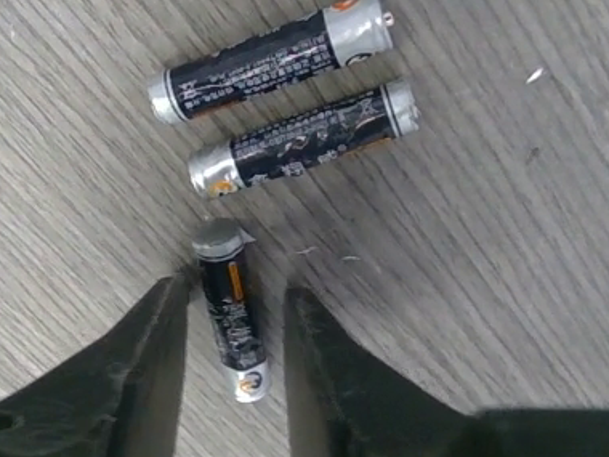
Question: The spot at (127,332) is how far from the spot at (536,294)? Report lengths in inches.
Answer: 3.4 in or so.

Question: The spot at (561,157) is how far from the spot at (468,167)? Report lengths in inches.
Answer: 0.7 in or so.

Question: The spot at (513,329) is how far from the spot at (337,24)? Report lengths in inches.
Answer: 3.1 in or so.

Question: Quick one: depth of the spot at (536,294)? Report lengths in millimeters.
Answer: Somewhere near 149 mm.

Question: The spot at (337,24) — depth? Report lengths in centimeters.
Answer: That's 11.3 cm.

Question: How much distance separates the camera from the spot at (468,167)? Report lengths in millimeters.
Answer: About 135 mm from the camera.

